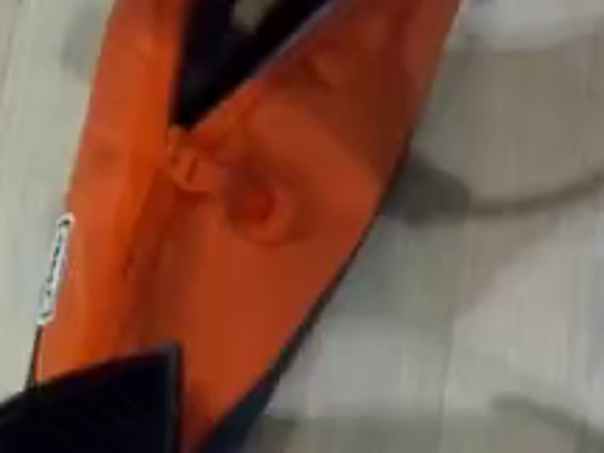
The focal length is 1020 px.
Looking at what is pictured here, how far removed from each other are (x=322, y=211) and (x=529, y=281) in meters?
0.089

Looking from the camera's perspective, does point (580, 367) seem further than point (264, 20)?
Yes

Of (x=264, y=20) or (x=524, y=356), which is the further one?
(x=524, y=356)

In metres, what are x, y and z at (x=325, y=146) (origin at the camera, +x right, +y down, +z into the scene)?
(0.007, -0.025, 0.332)

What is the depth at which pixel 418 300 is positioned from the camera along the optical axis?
0.377 m

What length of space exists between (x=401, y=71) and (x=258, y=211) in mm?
68

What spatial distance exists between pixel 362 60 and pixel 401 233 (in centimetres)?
7.8

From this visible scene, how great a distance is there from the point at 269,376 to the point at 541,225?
0.113 meters

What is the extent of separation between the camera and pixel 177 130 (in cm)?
29.9

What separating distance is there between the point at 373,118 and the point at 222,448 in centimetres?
12.5

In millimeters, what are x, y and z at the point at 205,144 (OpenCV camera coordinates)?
(-29, -24, 305)

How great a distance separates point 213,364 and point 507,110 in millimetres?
153

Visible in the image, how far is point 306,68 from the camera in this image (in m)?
0.320

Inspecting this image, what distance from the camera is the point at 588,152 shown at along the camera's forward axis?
1.285 feet

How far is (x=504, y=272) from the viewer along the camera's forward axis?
380mm

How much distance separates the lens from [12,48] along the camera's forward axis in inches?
15.86

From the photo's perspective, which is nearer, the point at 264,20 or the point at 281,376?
the point at 264,20

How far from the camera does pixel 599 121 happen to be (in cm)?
39.5

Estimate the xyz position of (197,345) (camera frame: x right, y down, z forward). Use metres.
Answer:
(-0.033, 0.038, 0.320)

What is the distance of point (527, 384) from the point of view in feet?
1.209

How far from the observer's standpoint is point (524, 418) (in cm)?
36.5
